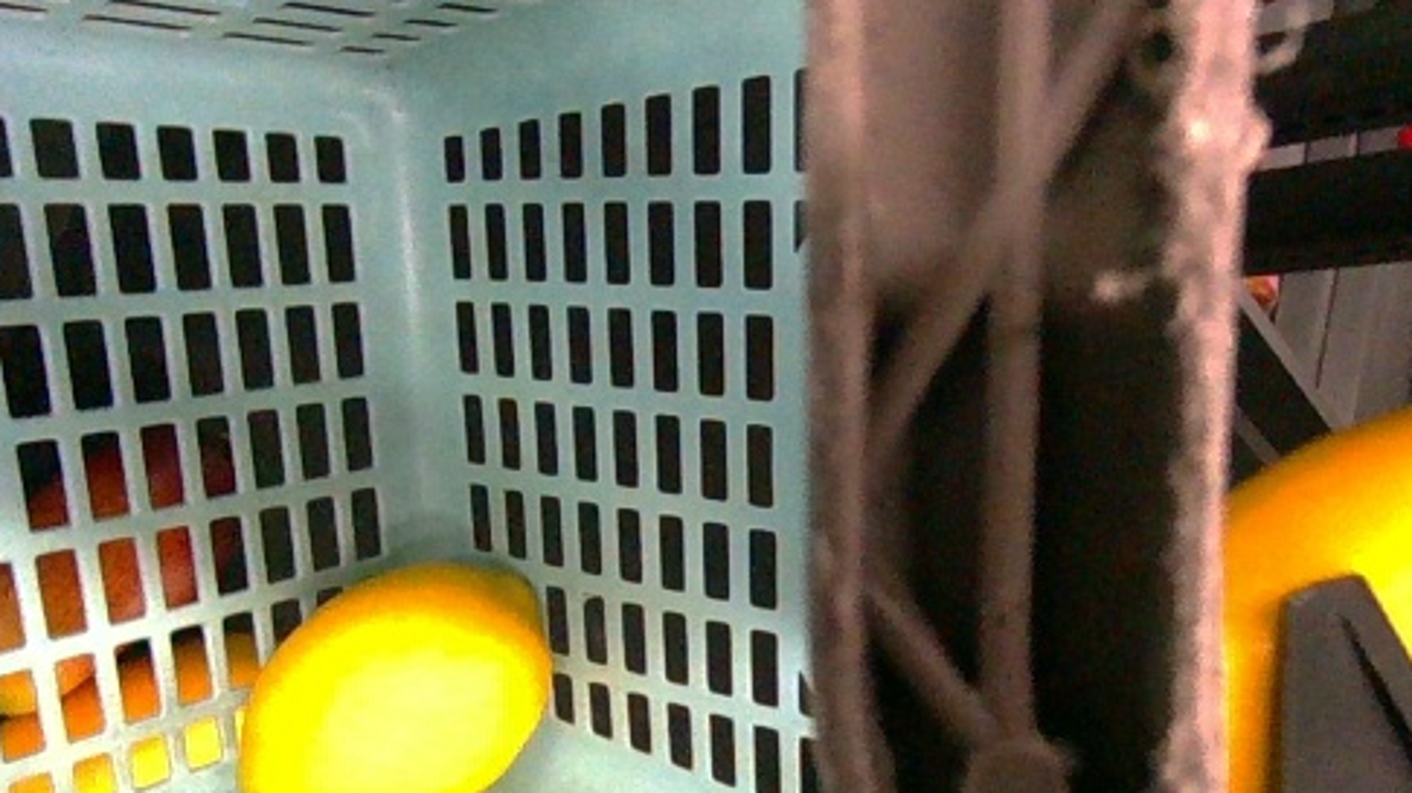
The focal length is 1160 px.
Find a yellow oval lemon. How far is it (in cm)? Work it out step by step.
Pixel: (387, 704)
Endpoints: (242, 705), (547, 705)
Span in the image = 547 − 242 = 305 px
Real span ≈ 7.7 cm
Distance from the camera = focal length × real span ÷ span in the image = 1160 × 7.7 ÷ 305 = 29.3 cm
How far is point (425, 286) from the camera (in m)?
0.322
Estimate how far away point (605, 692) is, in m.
0.323
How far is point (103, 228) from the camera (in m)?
0.264
